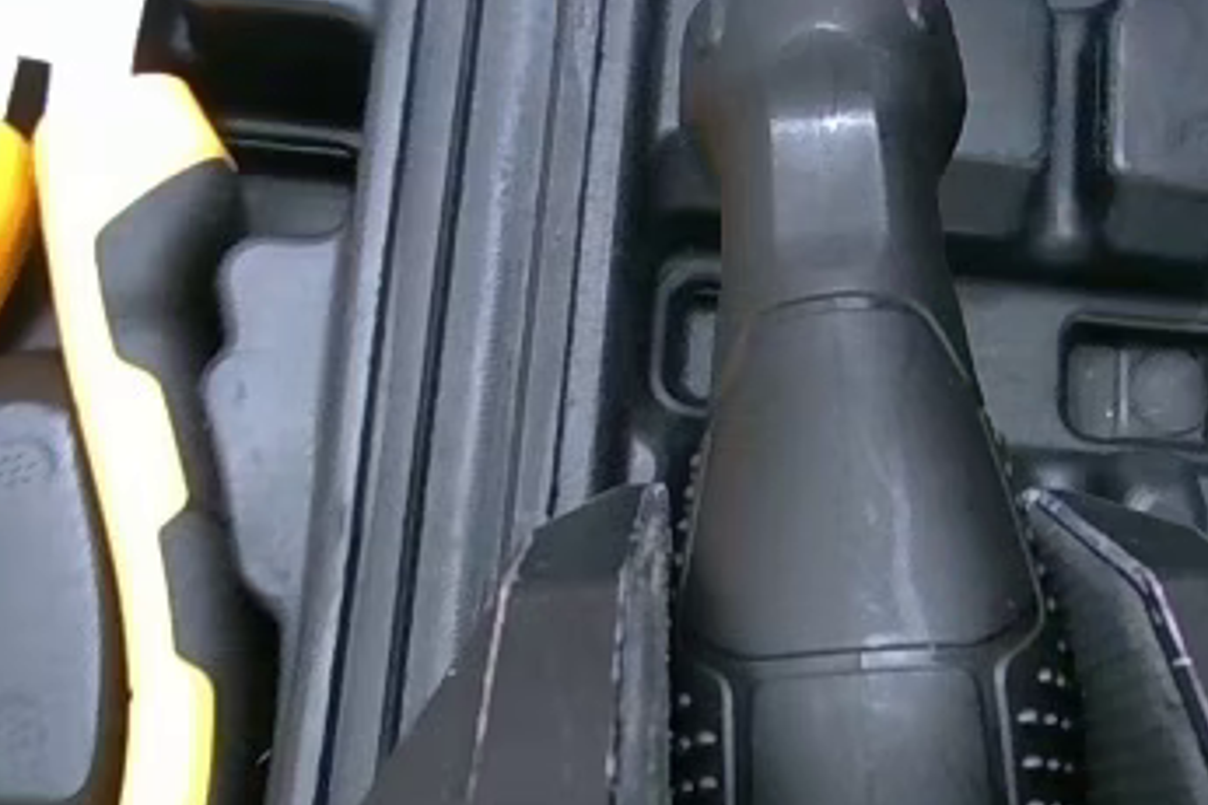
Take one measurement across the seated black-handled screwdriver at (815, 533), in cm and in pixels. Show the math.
Actual span ≈ 2.0 cm
Opposite edges: (688, 537), (1020, 528)
Span in the image = √((1020 − 688)² + (537 − 528)²) = 332 px
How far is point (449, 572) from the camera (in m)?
0.117
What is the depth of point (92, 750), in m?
0.118
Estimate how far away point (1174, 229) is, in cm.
13.9
